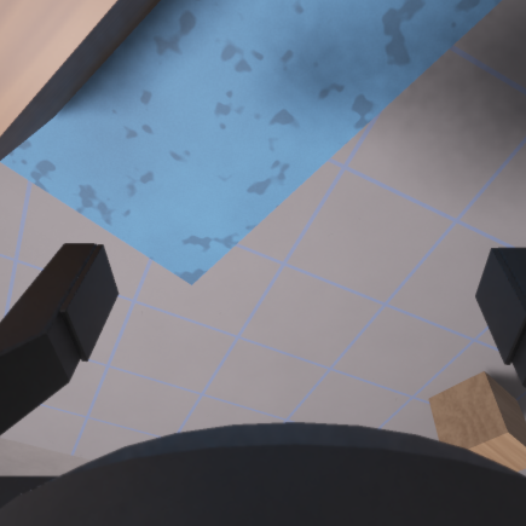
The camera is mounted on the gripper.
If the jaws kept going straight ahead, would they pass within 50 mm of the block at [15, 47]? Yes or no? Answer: No
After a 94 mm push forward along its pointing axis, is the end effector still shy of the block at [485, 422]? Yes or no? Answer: No
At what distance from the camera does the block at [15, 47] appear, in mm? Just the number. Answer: 91
